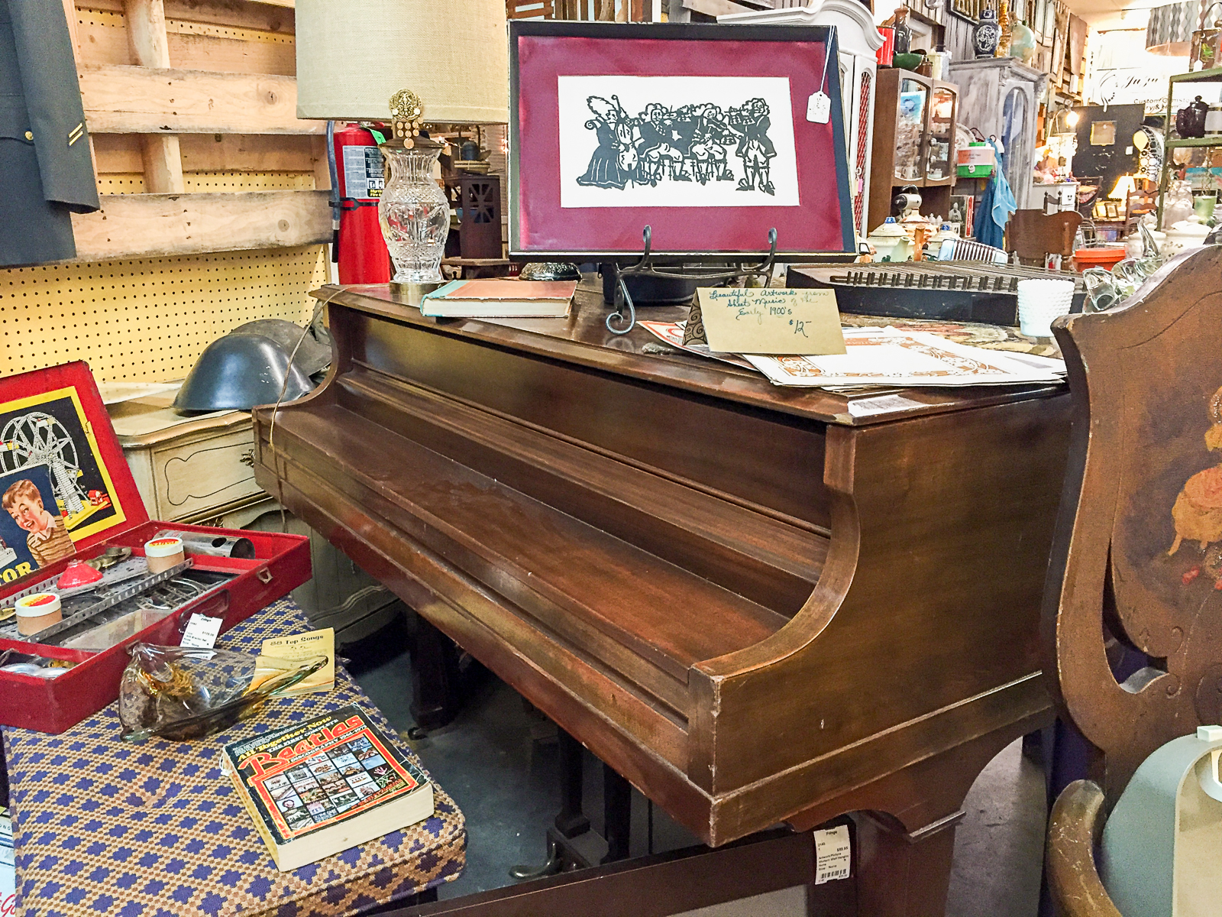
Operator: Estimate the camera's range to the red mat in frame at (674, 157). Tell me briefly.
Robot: I'd say 1.73 meters.
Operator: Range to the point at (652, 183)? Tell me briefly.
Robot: Depth: 1.73 meters.
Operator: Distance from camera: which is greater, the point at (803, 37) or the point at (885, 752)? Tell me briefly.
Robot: My answer is the point at (803, 37).
